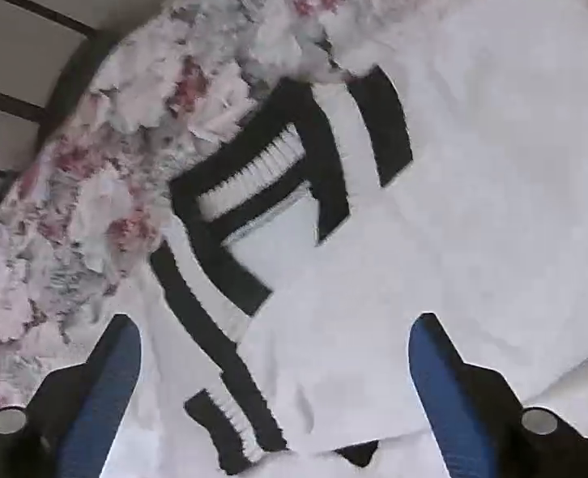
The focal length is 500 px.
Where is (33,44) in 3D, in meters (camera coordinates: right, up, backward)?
(-0.496, 0.363, -0.801)

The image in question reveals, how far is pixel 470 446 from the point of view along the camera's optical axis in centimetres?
7.8

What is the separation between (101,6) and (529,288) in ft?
2.824

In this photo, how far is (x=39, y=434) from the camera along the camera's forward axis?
0.072 metres

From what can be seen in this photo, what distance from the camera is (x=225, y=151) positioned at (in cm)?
34.5

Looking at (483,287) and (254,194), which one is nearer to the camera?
(483,287)

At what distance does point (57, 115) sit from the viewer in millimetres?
856

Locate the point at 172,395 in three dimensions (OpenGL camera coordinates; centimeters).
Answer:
(-8.8, -11.7, -34.8)

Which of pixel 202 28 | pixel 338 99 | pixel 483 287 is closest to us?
pixel 483 287

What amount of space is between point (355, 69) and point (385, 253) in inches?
4.32

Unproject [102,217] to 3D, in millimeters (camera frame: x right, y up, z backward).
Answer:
(-179, 18, -442)

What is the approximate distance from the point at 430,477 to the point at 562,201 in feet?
0.464

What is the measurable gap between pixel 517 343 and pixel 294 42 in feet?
0.709

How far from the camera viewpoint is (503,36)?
22.0 cm

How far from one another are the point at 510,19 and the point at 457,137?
2.70 inches

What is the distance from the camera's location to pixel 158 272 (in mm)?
383

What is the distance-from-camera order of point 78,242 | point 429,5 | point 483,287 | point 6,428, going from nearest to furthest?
point 6,428 → point 483,287 → point 429,5 → point 78,242

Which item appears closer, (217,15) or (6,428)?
(6,428)

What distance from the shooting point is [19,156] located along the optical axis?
1.031 m

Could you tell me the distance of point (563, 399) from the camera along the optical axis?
177mm

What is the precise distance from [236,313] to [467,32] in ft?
0.736

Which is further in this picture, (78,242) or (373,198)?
(78,242)

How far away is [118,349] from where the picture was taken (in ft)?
0.335
